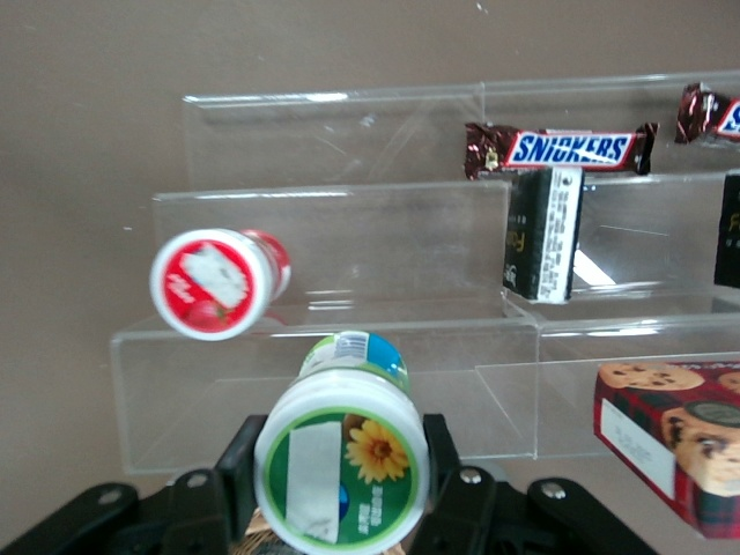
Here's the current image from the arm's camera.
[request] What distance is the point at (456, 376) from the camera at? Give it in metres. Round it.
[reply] Approximately 0.26 metres.
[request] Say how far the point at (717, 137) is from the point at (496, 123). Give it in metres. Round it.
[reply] Around 0.17 metres, point to point.
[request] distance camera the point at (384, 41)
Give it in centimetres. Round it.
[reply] 36 centimetres, roughly.
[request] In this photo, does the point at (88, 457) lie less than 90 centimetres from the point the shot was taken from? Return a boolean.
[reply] True
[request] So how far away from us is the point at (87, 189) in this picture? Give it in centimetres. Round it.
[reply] I'd say 37 centimetres.
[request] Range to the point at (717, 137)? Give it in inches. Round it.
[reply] It's 13 inches away.
